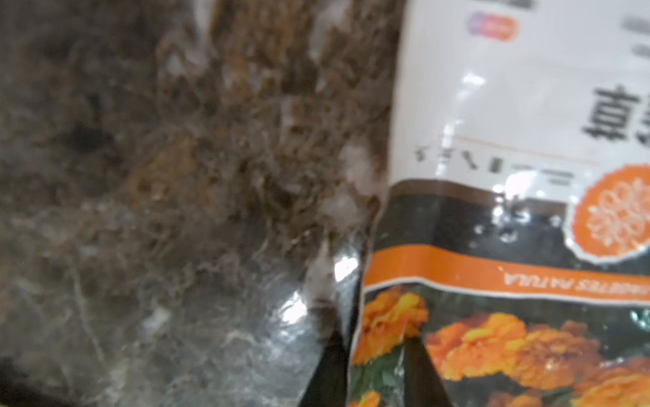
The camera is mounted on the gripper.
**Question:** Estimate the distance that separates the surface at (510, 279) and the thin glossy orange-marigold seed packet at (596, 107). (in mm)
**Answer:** The distance is about 41 mm.

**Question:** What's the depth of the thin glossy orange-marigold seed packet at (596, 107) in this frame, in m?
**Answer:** 0.056 m from the camera.

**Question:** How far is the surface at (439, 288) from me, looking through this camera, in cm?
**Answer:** I'd say 7.9 cm.

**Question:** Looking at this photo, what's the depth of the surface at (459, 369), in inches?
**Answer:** Depth: 3.7 in.

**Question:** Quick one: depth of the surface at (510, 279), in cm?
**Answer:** About 7.7 cm from the camera.

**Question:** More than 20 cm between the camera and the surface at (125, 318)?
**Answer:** no

